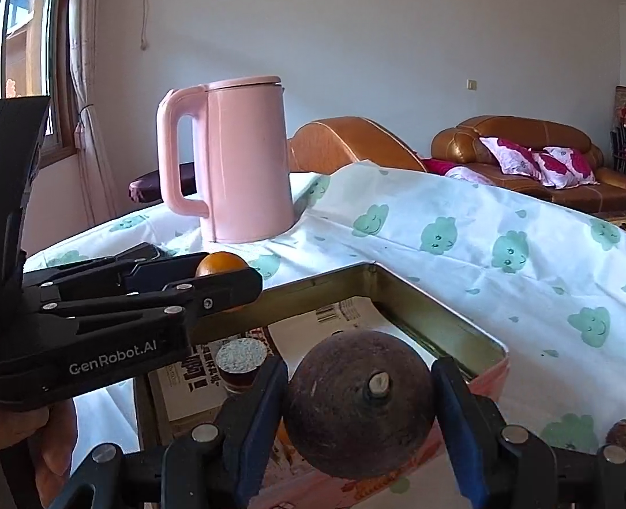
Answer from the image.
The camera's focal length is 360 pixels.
Please compute the straight-line distance between the point at x=531, y=378 and the dark brown round fruit at x=360, y=419. In m, please. 0.189 metres
Which of the two, the point at x=116, y=312 or the dark brown round fruit at x=360, y=419, is further from the camera? the point at x=116, y=312
Distance of the point at x=531, y=378 from the lens, in m? 0.206 metres
Report the point-to-point distance between the point at x=484, y=23 and the point at x=339, y=162. In m, please. 2.291 metres
What's the depth of the point at x=173, y=29 in this frame, in m? 1.904 metres
What's the depth to the point at x=484, y=23, in m? 2.329 metres
